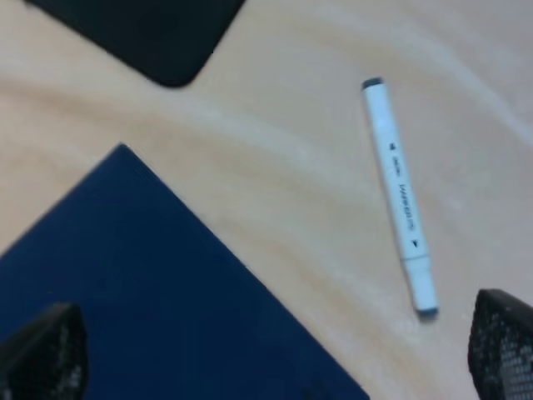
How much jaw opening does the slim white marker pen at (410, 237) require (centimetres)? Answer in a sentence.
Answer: The physical width of the slim white marker pen at (410, 237) comes out to 1.5 cm.
